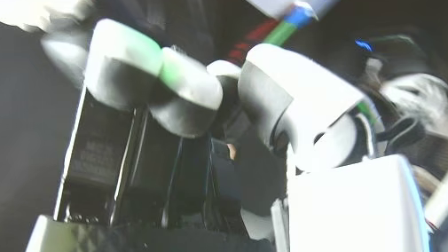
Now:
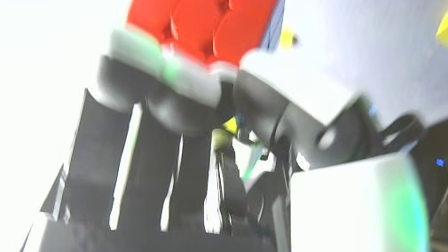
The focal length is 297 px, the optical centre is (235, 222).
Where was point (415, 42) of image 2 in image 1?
out of view
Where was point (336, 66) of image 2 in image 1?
out of view
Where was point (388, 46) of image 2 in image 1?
out of view
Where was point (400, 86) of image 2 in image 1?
out of view
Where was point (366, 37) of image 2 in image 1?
out of view
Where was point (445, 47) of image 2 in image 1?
out of view
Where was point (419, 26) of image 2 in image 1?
out of view
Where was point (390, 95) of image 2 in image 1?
out of view
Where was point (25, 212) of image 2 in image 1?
out of view
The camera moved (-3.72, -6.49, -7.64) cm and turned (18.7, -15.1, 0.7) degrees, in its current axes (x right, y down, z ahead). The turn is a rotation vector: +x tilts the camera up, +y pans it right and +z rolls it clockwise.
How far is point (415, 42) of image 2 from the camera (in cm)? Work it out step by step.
Same point in image 1: out of view, so can't triangulate
Depth by eye ≈ 32.0 cm
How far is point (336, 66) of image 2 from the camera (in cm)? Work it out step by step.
Same point in image 1: out of view, so can't triangulate
Depth by eye ≈ 42.8 cm
